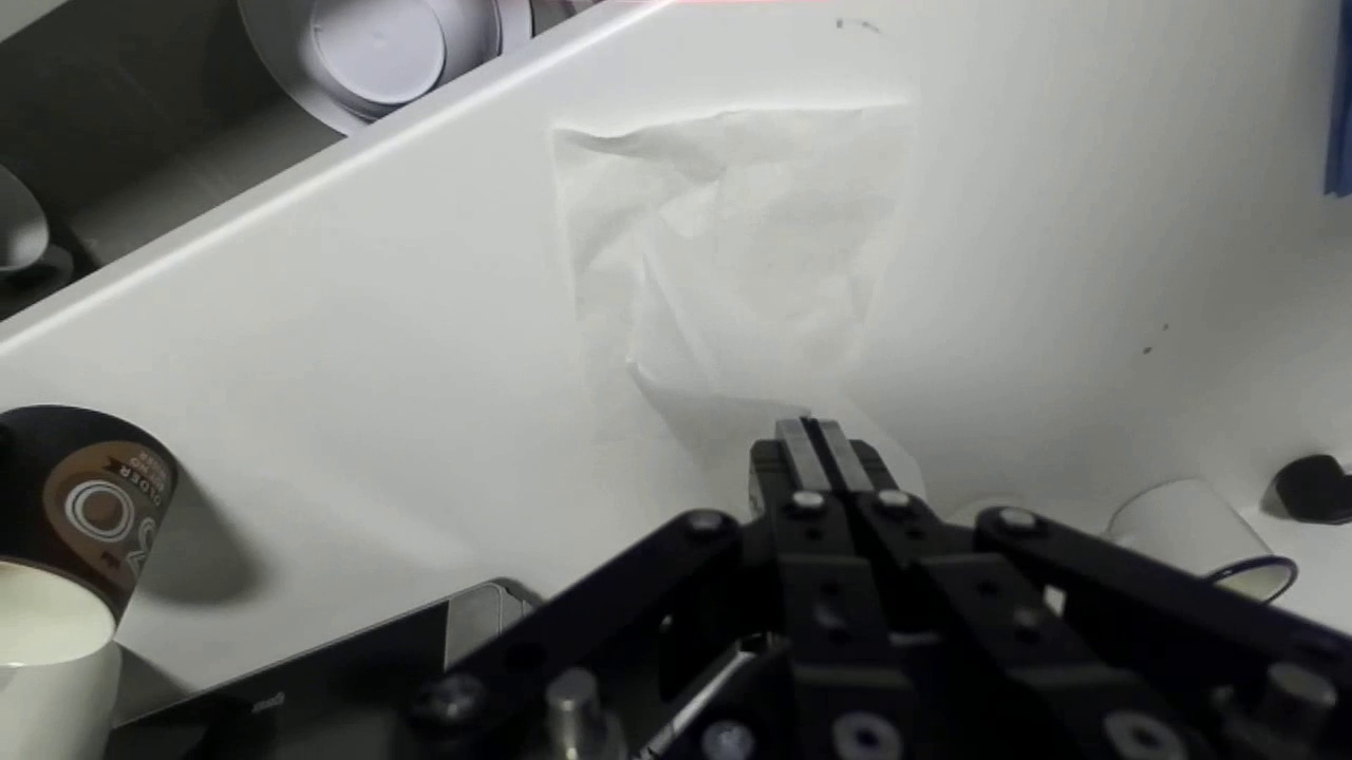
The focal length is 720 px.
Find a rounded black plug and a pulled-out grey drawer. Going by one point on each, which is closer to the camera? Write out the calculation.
Rounded black plug: at (1315, 488), depth: about 55.1 cm
Pulled-out grey drawer: at (128, 105), depth: about 44.6 cm
Comparison: 44.6 < 55.1
Answer: pulled-out grey drawer
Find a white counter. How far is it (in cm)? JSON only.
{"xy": [317, 380], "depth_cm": 36.4}
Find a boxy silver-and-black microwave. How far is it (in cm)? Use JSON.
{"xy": [317, 675], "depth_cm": 50.8}
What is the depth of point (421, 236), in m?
0.319
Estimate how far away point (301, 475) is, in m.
0.407
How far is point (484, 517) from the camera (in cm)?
45.6
